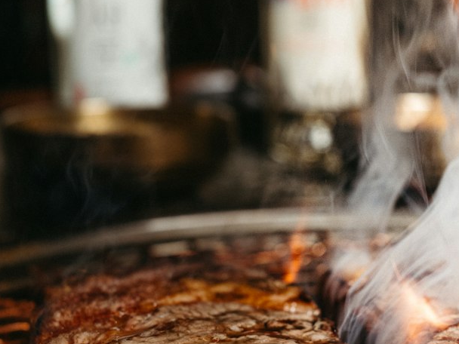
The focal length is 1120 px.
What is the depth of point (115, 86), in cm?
70.8
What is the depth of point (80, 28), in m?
0.694
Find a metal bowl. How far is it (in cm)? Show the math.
Pixel: (106, 160)
Edge pixels: (7, 176), (233, 139)
Apparent size = √((233 − 7)² + (176 − 139)²) = 229 px
Real size ≈ 11.5 cm
Distance = focal length × real size ÷ apparent size = 1120 × 11.5 ÷ 229 = 56.2 cm
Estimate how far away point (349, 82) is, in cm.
68.6
